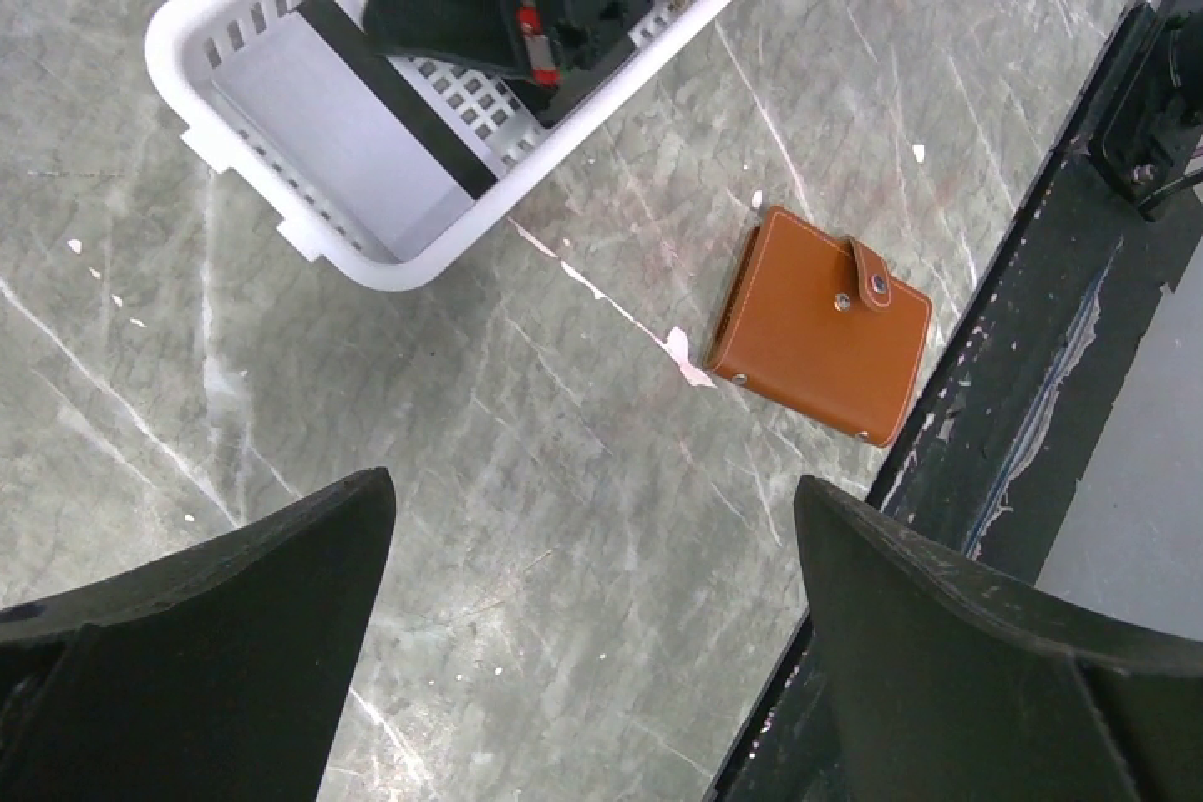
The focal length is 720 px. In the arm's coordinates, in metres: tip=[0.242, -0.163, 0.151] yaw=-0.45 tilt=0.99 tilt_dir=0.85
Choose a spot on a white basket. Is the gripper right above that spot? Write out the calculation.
White basket: pixel (497, 134)
Where the gripper would land: (466, 465)
Gap right in the image ≈ 0.007 m
Gap up in the image ≈ 0.128 m
Image right, in the arm's axes = (cos(yaw), sin(yaw)) = (cos(-0.45), sin(-0.45)) = (0.900, -0.435)
Image up, in the arm's axes = (-sin(yaw), cos(yaw)) = (0.435, 0.900)
Move = gap right · image right + gap up · image up = 0.007 · (0.900, -0.435) + 0.128 · (0.435, 0.900) = (0.062, 0.112) m
Target = tip + move = (0.242, -0.163) + (0.062, 0.112) = (0.304, -0.051) m
Length of the move = √(0.062² + 0.112²) = 0.128 m
Lined up (within 0.02 m)? 0.128 ≥ 0.02, so no
